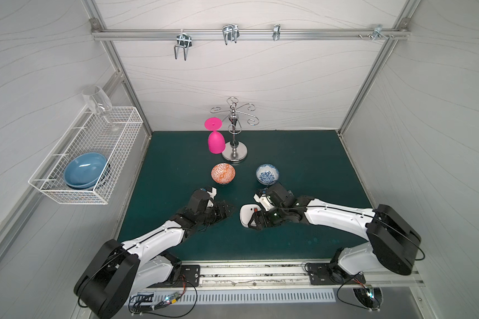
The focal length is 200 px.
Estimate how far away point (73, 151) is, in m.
0.649
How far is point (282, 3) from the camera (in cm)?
75.5
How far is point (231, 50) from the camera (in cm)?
90.0
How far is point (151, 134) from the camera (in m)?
1.234
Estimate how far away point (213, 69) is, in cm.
96.3
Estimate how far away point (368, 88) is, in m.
1.016
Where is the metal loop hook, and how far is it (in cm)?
(230, 31), 77.8 cm
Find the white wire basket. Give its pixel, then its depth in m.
(86, 163), 0.626 m
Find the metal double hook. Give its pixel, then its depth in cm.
(184, 40), 79.5 cm
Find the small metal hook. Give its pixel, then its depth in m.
(276, 33), 0.797 m
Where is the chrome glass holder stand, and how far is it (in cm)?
(234, 151), 111.0 cm
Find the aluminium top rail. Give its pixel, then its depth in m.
(98, 34), 0.776 m
